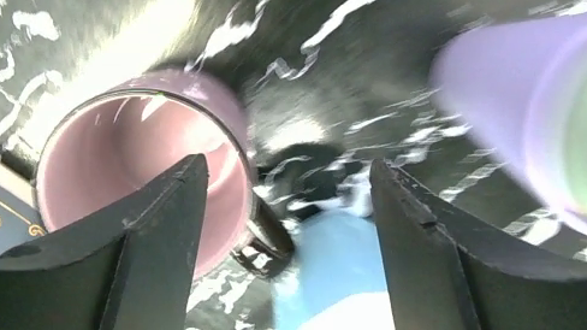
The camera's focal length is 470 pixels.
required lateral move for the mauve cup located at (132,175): Left
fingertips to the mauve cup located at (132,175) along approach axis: 0.067 meters
